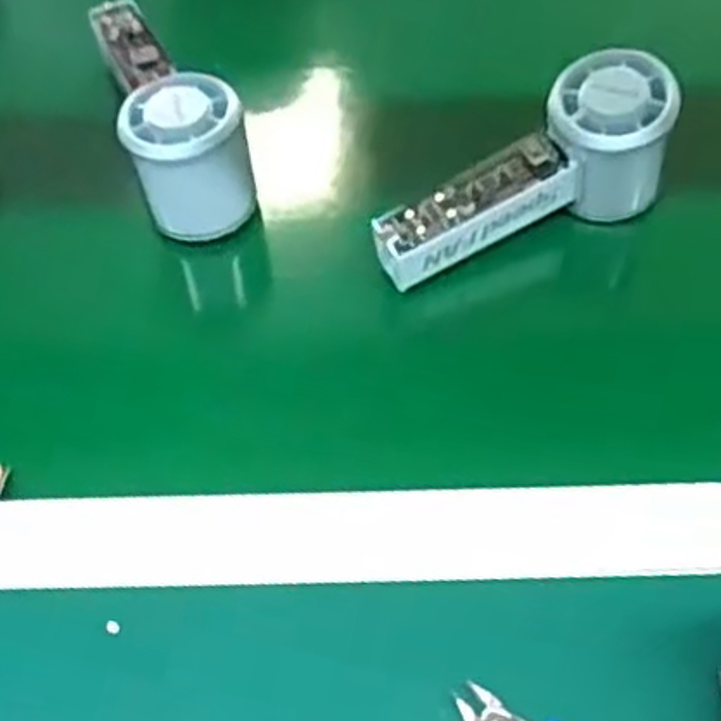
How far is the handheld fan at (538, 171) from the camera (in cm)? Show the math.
Opposite edges: (397, 290), (673, 73)
True span ≈ 16.5 cm
Span in the image = √((673 − 397)² + (290 − 73)²) = 351 px
Focal length ≈ 1040 px
Distance = focal length × true span / span in the image = 1040 × 16.5 / 351 = 48.9 cm
